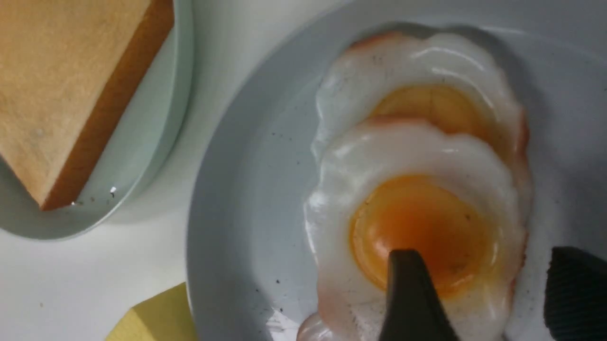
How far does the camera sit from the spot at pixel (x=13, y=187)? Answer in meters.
0.234
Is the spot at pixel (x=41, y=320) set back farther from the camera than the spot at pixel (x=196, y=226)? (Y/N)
Y.
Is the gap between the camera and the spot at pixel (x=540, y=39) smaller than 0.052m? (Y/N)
N.
